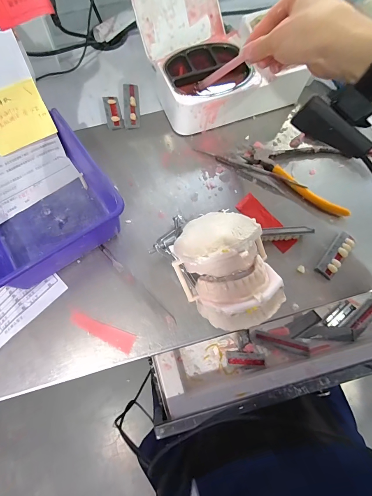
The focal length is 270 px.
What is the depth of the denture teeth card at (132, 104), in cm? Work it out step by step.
Opposite edges: (130, 84), (132, 129)
Actual size ≈ 6.7 cm
Apparent size = sqrt((132 - 130)^2 + (129 - 84)^2) = 45 px
Depth = focal length * actual size / apparent size = 270 * 6.7 / 45 = 40.2 cm
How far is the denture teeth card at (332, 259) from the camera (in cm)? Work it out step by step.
Opposite edges: (349, 235), (322, 275)
Actual size ≈ 5.8 cm
Apparent size = sqrt((349 - 322)^2 + (275 - 235)^2) = 48 px
Depth = focal length * actual size / apparent size = 270 * 5.8 / 48 = 32.6 cm
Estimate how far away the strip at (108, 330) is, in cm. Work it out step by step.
Opposite edges: (71, 314), (133, 346)
Actual size ≈ 7.6 cm
Apparent size = sqrt((133 - 71)^2 + (346 - 314)^2) = 70 px
Depth = focal length * actual size / apparent size = 270 * 7.6 / 70 = 29.3 cm
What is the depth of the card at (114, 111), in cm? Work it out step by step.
Opposite edges: (110, 96), (116, 129)
Actual size ≈ 5.0 cm
Apparent size = sqrt((116 - 110)^2 + (129 - 96)^2) = 34 px
Depth = focal length * actual size / apparent size = 270 * 5.0 / 34 = 39.7 cm
